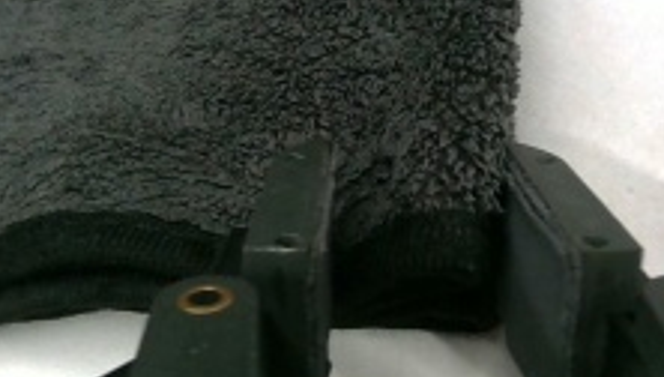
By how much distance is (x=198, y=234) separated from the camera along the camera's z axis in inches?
3.97

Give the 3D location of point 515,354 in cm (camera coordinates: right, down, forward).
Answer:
(2.6, 2.3, 9.2)

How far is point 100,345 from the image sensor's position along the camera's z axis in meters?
0.112

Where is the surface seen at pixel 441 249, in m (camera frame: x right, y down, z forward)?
(0.015, 0.008, 0.087)

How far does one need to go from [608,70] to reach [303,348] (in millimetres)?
81

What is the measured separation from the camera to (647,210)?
106mm

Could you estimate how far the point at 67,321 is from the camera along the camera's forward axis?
0.119m

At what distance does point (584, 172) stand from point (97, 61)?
0.099 metres

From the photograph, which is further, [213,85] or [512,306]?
[213,85]

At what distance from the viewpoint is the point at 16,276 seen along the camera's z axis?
113mm

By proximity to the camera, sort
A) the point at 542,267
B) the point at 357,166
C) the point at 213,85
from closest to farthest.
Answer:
1. the point at 542,267
2. the point at 357,166
3. the point at 213,85

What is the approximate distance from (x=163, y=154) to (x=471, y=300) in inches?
2.22

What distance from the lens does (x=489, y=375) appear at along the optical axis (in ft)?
0.342

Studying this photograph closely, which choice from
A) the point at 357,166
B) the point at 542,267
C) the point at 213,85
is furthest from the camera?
the point at 213,85

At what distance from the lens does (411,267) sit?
0.089 meters

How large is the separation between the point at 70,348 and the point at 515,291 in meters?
0.077

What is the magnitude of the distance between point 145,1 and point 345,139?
0.233 ft

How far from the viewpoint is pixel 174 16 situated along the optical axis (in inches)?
5.35

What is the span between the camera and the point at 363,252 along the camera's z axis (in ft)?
0.304

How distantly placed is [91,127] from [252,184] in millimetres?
38

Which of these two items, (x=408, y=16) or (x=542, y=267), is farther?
(x=408, y=16)

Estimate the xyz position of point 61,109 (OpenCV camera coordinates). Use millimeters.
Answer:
(-53, -16, 128)

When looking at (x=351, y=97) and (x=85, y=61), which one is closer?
(x=351, y=97)
